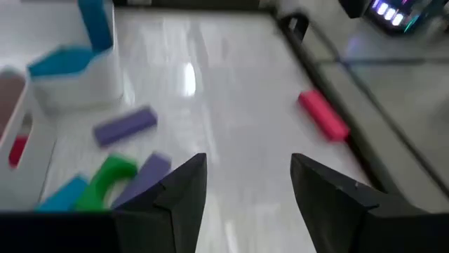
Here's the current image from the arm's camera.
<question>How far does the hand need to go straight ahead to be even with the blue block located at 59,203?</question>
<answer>Around 8.3 centimetres forward.</answer>
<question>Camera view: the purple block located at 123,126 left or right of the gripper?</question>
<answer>Left!</answer>
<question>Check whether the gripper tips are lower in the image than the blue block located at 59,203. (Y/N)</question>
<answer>N.</answer>
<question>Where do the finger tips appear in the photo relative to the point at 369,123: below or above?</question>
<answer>The finger tips appear below the point at 369,123 in the photo.</answer>
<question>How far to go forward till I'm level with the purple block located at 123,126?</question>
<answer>Estimated 17.1 centimetres.</answer>
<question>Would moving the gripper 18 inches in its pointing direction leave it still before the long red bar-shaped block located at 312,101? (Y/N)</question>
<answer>N</answer>
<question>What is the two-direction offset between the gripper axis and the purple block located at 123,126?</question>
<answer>To line the gripper up with the purple block located at 123,126 in its own frame, it should move 13.6 centimetres left and 4.4 centimetres down.</answer>
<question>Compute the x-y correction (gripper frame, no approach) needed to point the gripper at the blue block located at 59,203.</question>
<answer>The sideways and vertical offset from the gripper's axis to the blue block located at 59,203 is 16.8 centimetres left and 8.9 centimetres down.</answer>
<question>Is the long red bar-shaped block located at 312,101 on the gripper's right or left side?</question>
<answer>Right, no doubt.</answer>
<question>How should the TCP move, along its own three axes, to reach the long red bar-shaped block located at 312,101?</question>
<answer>It's 12.7 centimetres right, 3.3 centimetres down and 25.6 centimetres forward in the gripper's frame.</answer>
